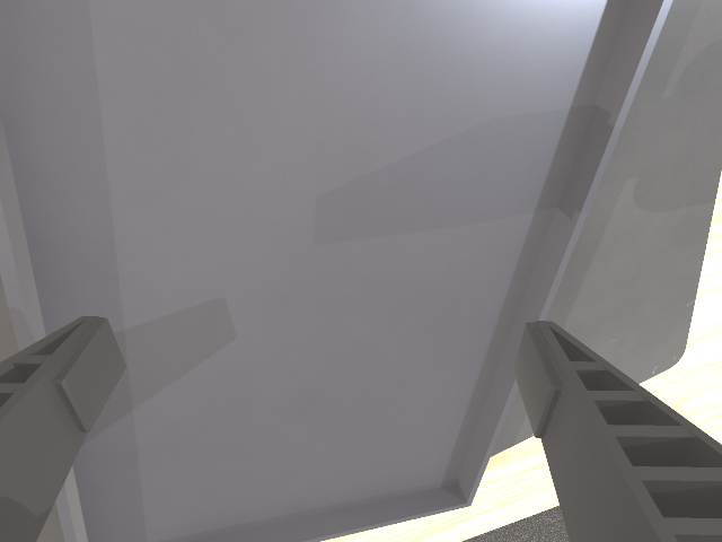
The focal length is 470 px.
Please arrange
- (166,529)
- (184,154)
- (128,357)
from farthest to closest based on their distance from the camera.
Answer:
(166,529) > (128,357) > (184,154)

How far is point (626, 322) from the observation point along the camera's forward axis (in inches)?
8.40

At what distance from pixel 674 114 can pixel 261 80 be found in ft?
0.460

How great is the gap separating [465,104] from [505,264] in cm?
6.1

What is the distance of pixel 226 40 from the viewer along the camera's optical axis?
10.6cm

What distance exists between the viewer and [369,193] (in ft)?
0.448

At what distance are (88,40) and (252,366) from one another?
0.324 ft

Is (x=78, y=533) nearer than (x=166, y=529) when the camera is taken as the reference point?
Yes

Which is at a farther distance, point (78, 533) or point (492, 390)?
point (492, 390)

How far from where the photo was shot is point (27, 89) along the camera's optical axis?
0.099 metres

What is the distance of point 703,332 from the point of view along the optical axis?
0.239 m

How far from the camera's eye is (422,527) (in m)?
0.246

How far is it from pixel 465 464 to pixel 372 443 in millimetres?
55

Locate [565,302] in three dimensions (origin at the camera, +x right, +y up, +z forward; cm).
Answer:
(8.3, -1.3, 19.3)

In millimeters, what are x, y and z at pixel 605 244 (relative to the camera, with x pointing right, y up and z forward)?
(94, 10, 183)

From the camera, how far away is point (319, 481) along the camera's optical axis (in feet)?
0.638

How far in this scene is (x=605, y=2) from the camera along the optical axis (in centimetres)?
13.1
